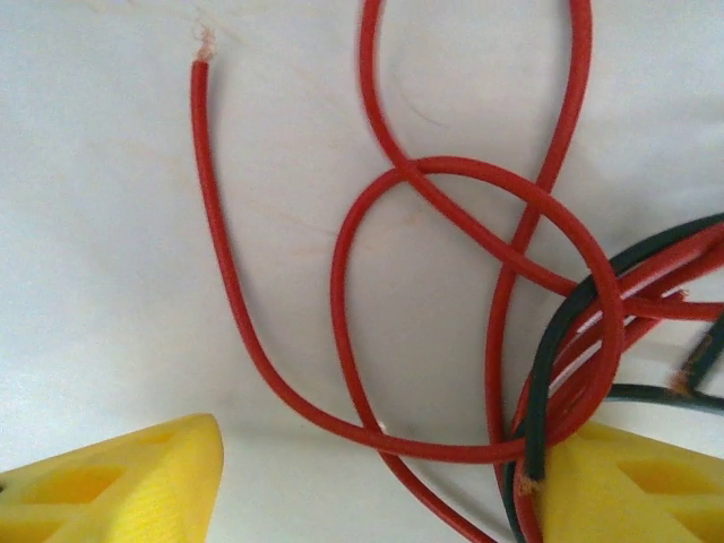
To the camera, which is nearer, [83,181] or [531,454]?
[531,454]

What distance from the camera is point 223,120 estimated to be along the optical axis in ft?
0.30

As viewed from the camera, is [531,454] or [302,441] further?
[302,441]

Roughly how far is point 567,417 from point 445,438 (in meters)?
0.03

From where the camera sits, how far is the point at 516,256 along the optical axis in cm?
8.3

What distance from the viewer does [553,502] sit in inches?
3.12

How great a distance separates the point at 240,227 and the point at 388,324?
37 millimetres

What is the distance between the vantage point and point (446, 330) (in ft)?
0.30

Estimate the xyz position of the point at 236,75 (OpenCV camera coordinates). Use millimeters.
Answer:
(-25, -39, 88)

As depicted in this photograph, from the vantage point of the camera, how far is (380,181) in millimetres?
87

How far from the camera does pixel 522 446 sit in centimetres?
7.9

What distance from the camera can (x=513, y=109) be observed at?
8.1 cm

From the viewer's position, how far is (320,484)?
0.343 feet

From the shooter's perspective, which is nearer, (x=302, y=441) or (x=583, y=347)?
(x=583, y=347)

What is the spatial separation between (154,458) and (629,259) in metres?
0.09

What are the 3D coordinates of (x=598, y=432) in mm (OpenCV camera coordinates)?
(42, 29, 79)

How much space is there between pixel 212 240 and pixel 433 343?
0.05 metres
